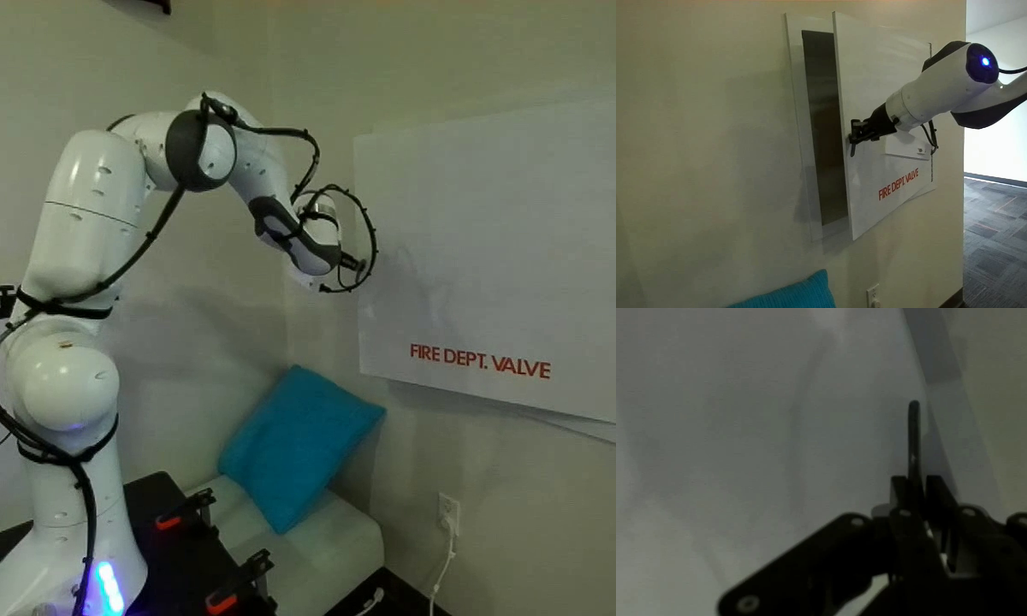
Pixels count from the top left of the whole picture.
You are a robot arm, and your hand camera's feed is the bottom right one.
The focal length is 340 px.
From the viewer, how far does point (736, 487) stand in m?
0.230

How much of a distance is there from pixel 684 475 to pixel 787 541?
8.7 centimetres

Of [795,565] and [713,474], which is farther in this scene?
[713,474]

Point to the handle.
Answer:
(914, 437)

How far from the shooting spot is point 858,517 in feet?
0.399

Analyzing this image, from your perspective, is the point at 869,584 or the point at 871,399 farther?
the point at 871,399

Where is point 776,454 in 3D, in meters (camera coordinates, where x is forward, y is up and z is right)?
(0.217, 0.005, -0.028)

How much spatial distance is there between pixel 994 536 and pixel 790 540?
14.4cm

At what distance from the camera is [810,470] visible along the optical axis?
0.209 meters

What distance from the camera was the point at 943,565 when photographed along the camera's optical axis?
8.9 centimetres

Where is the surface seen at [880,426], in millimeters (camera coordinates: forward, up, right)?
(191, 20, 34)

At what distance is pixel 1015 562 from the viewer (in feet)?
0.287

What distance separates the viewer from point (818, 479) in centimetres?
20.8

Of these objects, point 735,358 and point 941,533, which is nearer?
point 941,533

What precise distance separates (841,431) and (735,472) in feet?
0.259

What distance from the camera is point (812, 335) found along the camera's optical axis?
202mm

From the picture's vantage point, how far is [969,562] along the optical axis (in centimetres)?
10.5

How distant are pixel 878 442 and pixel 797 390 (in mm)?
60
